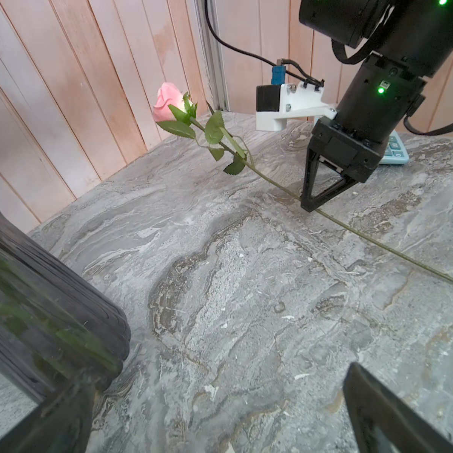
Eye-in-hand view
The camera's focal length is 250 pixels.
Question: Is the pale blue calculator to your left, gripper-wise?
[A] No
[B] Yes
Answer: [A] No

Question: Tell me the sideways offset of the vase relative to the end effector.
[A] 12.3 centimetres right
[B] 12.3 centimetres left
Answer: [B] 12.3 centimetres left

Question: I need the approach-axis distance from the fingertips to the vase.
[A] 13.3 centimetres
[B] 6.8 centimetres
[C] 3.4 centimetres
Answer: [B] 6.8 centimetres

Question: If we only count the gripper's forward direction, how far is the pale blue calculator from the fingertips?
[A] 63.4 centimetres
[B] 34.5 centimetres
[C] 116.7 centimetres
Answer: [B] 34.5 centimetres

